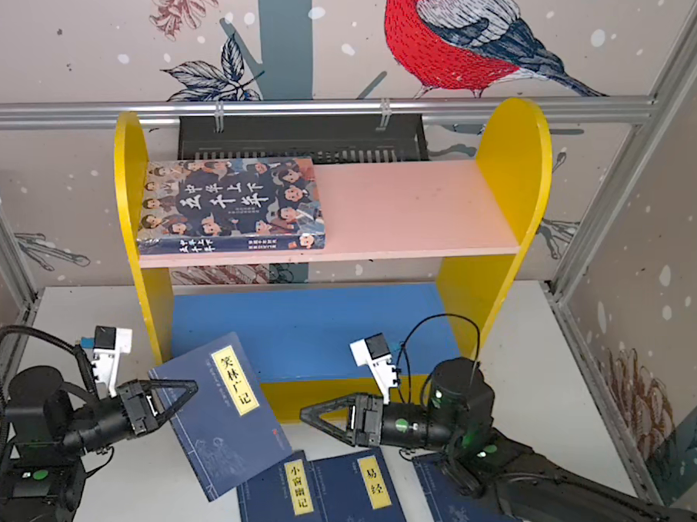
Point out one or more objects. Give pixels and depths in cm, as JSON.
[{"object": "large illustrated colourful book", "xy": [205, 205], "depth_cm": 72.9}, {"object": "black vent panel", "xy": [381, 141], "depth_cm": 95.3}]
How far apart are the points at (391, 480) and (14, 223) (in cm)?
88.3
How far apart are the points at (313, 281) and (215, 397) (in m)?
0.575
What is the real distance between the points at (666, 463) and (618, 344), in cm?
23.1
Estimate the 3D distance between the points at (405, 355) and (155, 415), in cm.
33.1
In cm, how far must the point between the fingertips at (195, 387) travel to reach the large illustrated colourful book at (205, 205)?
23.8
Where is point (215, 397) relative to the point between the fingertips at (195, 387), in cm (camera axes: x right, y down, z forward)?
2.7, 1.5, 0.8
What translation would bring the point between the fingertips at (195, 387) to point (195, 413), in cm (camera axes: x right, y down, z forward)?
0.2, 3.3, -0.9
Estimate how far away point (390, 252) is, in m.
0.715
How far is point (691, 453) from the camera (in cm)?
88.2
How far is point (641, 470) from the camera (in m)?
1.006
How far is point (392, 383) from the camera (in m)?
0.723
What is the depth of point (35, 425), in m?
0.590
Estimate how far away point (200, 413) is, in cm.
73.1
